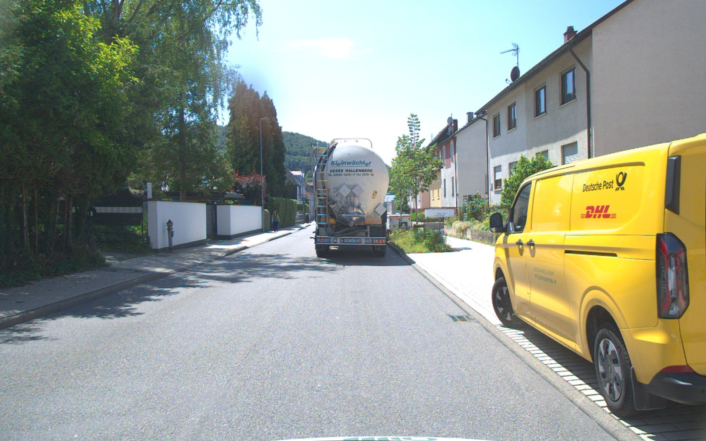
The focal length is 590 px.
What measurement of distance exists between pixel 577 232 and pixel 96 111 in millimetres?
11348

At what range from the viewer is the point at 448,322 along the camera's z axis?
333 inches

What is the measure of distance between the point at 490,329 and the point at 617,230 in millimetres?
3703

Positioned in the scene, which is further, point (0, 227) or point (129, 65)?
point (129, 65)

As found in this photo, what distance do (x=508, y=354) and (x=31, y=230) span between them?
1103cm

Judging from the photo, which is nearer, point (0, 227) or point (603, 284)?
point (603, 284)

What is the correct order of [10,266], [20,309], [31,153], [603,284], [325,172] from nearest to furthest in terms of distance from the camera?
1. [603,284]
2. [20,309]
3. [31,153]
4. [10,266]
5. [325,172]

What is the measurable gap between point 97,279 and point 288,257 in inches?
344

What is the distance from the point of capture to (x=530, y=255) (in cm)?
652

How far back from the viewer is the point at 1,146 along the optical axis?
34.5 ft

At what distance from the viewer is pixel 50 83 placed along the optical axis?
1086 cm

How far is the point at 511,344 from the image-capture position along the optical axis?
23.0ft

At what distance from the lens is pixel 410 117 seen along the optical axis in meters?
24.9

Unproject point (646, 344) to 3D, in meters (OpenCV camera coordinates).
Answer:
(1.93, 0.82, 3.98)

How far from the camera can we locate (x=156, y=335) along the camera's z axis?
7.57 m

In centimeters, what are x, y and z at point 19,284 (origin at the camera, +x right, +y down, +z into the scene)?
(-652, 124, 1140)

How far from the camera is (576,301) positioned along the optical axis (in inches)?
209

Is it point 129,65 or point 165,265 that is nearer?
point 129,65

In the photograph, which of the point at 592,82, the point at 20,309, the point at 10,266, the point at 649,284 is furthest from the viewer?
the point at 592,82

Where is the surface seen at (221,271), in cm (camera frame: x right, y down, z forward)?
(-374, 141, 1614)

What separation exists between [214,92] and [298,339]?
18.6 m

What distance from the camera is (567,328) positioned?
5.95 m

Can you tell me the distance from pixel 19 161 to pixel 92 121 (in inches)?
69.0
